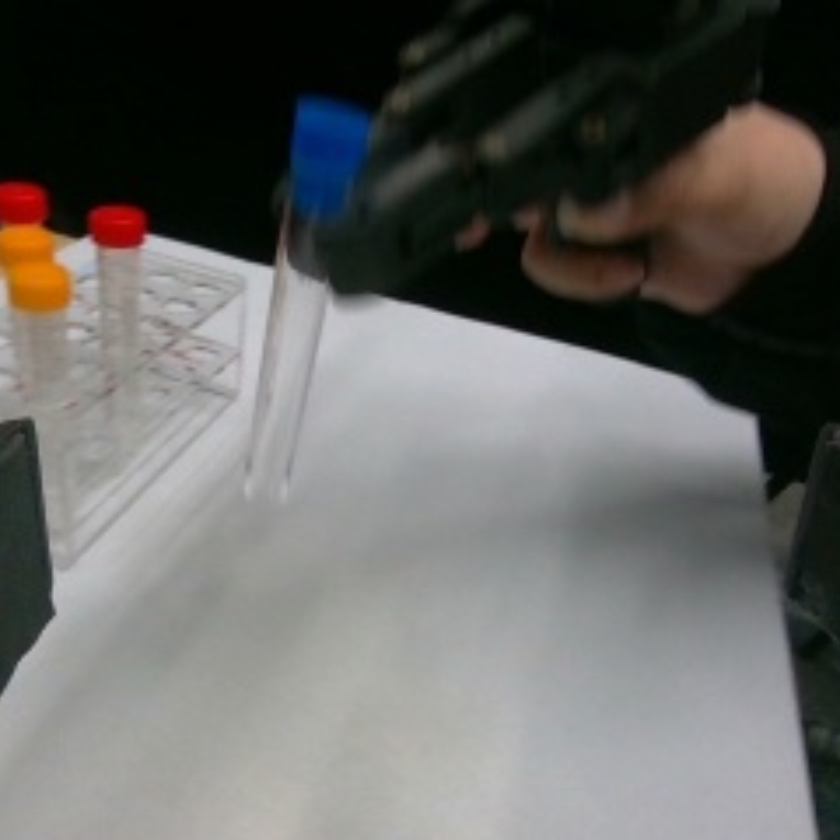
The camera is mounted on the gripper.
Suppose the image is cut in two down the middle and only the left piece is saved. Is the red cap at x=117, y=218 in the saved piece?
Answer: Yes.
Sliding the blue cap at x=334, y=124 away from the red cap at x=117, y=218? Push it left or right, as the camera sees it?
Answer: Right.
